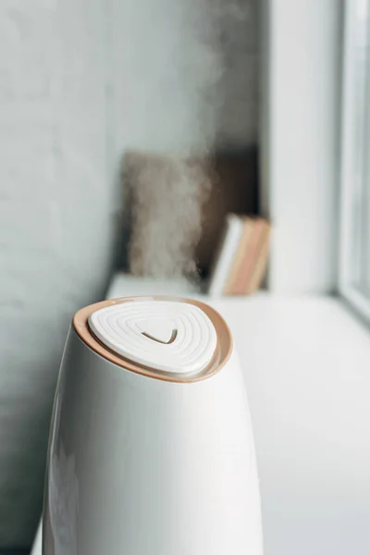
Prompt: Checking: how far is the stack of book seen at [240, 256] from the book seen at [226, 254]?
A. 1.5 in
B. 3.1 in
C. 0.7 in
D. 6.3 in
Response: A

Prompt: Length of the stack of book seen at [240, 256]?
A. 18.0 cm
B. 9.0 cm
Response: A

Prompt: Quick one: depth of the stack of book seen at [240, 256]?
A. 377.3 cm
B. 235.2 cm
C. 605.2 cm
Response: B

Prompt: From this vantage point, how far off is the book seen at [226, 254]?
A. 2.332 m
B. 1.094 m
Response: A

